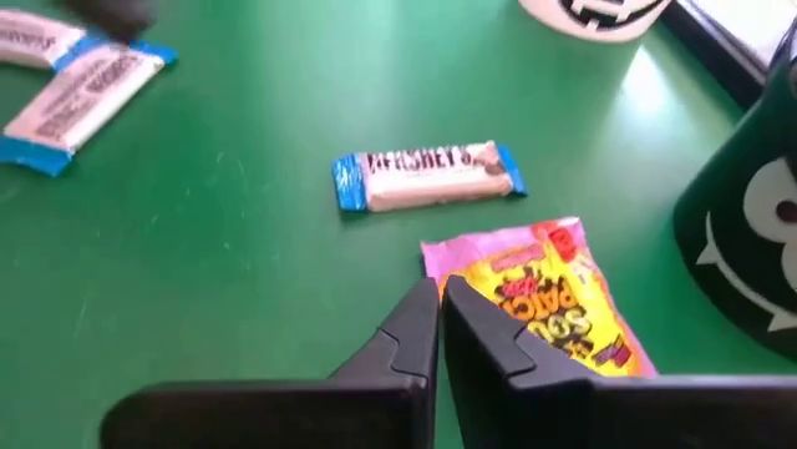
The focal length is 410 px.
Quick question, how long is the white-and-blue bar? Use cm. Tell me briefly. Based on the photo, the length of the white-and-blue bar is estimated at 9.4 centimeters.
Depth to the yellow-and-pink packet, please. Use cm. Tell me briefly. From where the picture was taken, the yellow-and-pink packet is about 15.9 centimeters away.
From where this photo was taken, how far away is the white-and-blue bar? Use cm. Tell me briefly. In this image, the depth of the white-and-blue bar is roughly 19.2 centimeters.
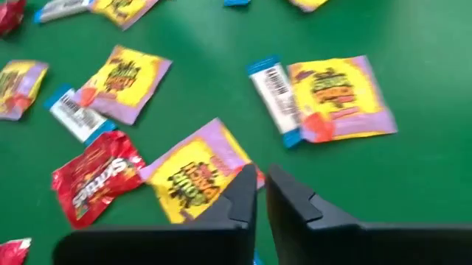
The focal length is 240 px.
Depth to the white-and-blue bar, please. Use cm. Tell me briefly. From where the picture was taken, the white-and-blue bar is about 21.6 centimeters away.
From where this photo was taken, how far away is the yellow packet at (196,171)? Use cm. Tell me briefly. In this image, the depth of the yellow packet at (196,171) is roughly 19.9 centimeters.
